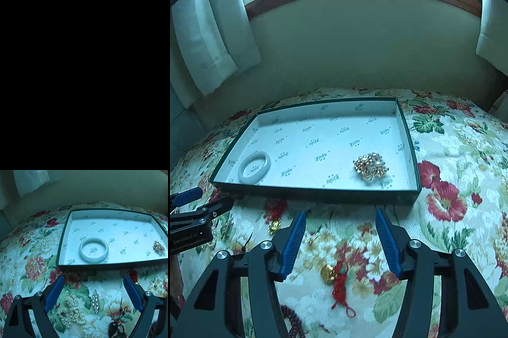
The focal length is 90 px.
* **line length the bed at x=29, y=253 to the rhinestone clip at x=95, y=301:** 8.7 inches
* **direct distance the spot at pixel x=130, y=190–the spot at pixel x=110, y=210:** 12.6 inches
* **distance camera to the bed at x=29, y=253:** 8.6 inches
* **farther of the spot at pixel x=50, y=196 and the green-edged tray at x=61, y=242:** the spot at pixel x=50, y=196
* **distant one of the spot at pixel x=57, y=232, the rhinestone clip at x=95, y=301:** the spot at pixel x=57, y=232
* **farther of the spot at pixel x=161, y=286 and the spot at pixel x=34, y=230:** the spot at pixel x=34, y=230
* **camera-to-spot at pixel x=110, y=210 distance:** 10.2 inches
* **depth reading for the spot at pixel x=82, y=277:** 6.6 inches
